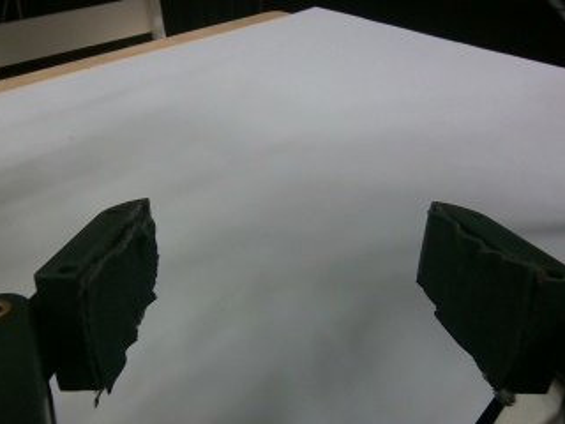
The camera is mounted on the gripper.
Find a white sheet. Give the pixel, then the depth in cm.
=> 302,133, 34.5 cm
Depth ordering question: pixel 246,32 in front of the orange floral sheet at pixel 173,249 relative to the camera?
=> not in view
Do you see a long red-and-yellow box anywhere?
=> no
